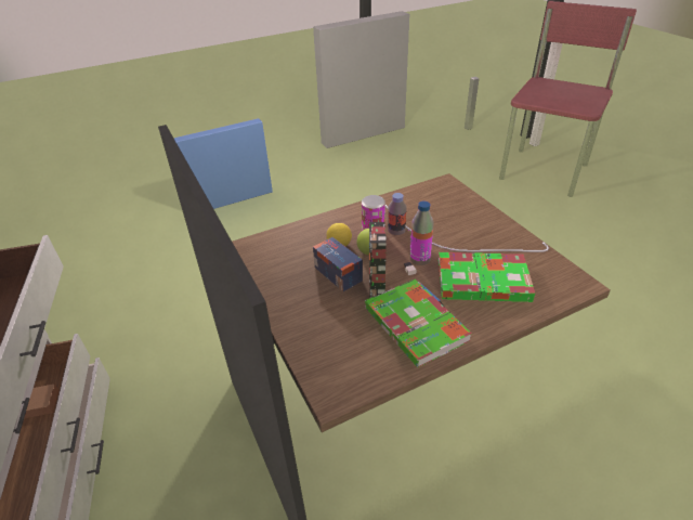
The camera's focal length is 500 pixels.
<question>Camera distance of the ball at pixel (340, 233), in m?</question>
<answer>1.38 m, roughly.</answer>
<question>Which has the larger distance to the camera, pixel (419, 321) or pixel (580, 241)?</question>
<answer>Pixel (580, 241) is further away.</answer>
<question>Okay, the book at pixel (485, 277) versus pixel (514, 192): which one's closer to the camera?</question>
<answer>Going with the book at pixel (485, 277).</answer>
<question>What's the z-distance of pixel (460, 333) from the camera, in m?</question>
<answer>Looks like 1.13 m.</answer>
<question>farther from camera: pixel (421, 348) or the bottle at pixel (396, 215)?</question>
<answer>It's the bottle at pixel (396, 215).</answer>
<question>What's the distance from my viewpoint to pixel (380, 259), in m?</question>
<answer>1.18 m, roughly.</answer>
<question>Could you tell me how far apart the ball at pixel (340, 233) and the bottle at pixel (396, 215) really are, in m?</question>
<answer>I get 0.17 m.</answer>
